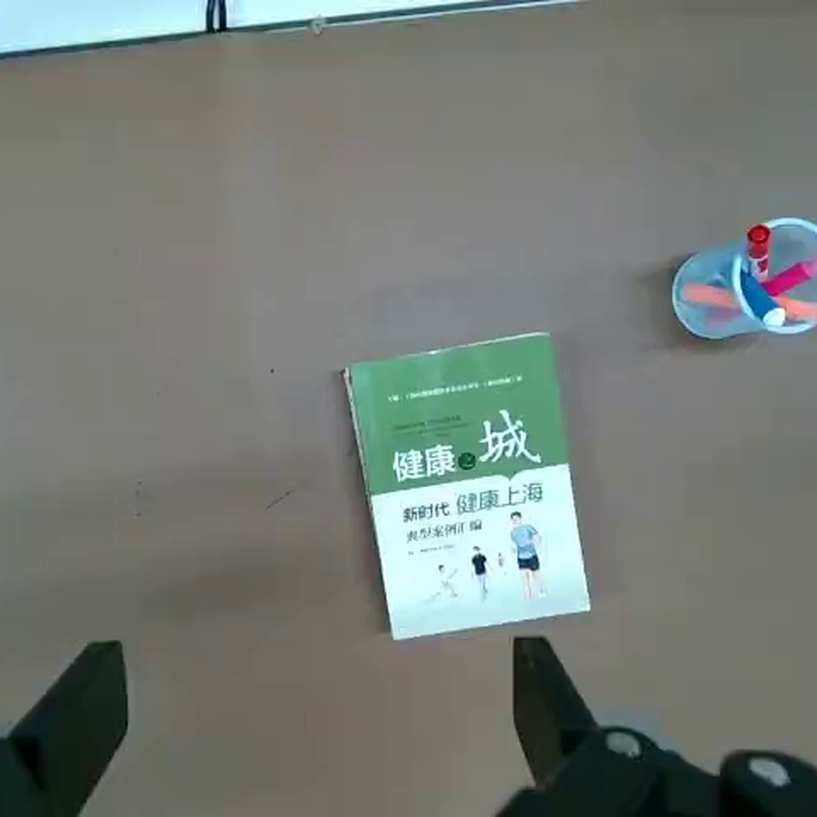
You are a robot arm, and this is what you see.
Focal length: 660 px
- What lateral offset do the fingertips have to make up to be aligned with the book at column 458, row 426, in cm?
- 8.9 centimeters right
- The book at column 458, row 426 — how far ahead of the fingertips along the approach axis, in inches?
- 16.0 inches
